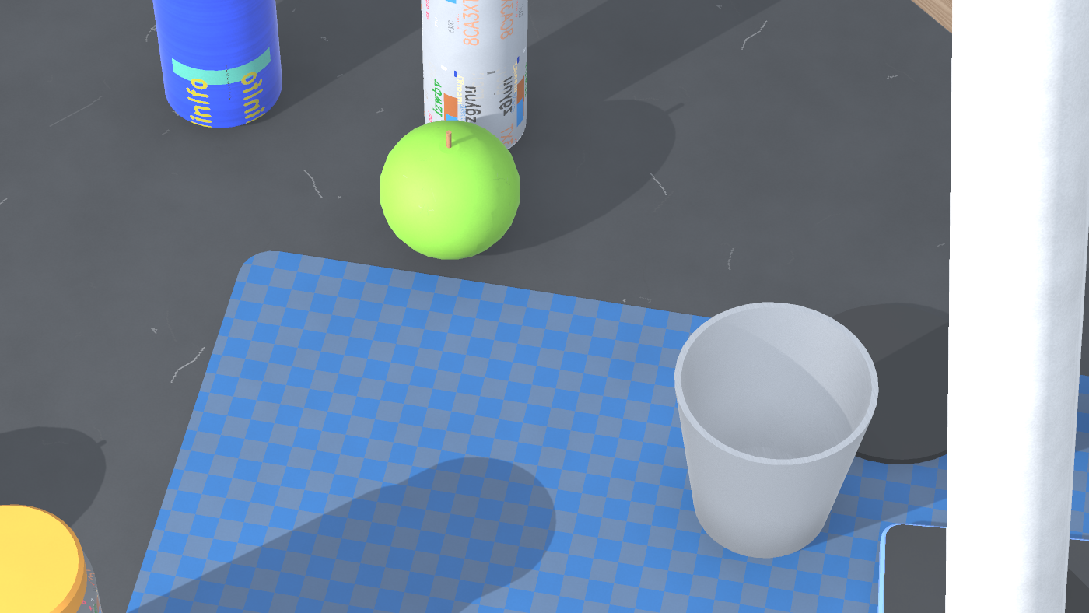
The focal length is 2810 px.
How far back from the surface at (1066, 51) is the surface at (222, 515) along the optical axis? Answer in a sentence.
From the viewpoint, the surface at (222, 515) is farther than the surface at (1066, 51) by approximately 1.6 feet.
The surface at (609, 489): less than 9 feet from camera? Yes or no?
Yes.
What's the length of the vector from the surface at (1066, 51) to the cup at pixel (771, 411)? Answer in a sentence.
distance from the surface at (1066, 51) to the cup at pixel (771, 411) is roughly 1.6 feet
